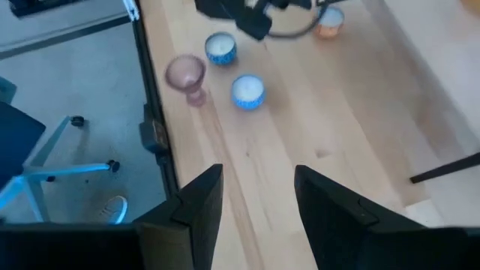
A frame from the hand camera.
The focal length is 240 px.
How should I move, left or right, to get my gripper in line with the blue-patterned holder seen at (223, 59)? Left.
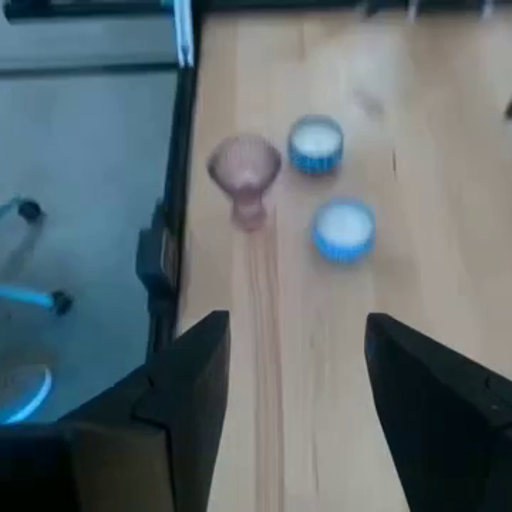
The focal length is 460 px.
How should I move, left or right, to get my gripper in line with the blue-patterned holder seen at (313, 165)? Right.
